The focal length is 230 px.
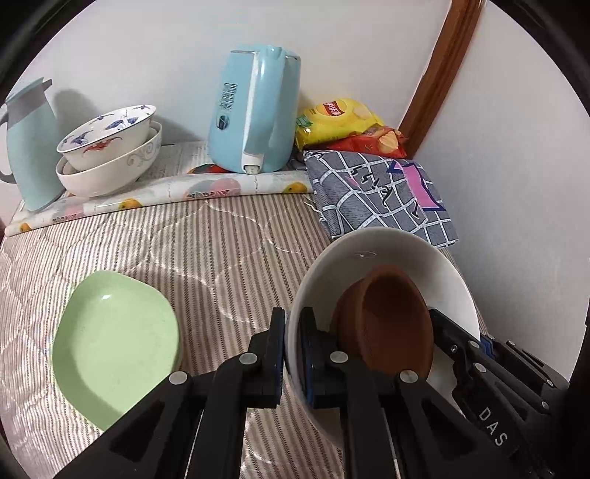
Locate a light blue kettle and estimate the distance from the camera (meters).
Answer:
[254, 111], 0.212 meters

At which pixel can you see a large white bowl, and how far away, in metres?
(387, 247), 0.128 metres

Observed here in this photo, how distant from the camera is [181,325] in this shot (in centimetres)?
20.0

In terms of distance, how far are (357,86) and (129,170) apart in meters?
0.482

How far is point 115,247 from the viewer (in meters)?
0.225

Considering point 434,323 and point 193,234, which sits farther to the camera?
point 193,234

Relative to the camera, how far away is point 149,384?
15.1 centimetres

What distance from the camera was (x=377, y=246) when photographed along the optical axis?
4.98 inches

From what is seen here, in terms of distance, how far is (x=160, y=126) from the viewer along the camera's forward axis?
277 millimetres

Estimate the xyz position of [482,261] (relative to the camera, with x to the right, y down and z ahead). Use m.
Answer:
(0.441, 0.013, 0.383)

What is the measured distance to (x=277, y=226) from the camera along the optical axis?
302 millimetres

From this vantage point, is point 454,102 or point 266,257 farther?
point 454,102

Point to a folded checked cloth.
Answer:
[380, 192]

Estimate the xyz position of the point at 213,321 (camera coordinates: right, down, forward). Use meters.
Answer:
(-0.078, 0.065, 0.211)

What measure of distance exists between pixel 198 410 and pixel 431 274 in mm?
148

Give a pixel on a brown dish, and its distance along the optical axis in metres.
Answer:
(387,317), 0.125 metres

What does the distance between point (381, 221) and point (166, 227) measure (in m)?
0.272

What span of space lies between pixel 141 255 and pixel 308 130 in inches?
13.10

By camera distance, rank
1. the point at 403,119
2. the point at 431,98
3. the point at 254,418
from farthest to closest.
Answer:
the point at 403,119 > the point at 431,98 > the point at 254,418

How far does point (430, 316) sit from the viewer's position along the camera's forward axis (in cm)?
12.5

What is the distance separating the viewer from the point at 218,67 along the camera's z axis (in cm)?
28.8

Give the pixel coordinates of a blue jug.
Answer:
(30, 140)
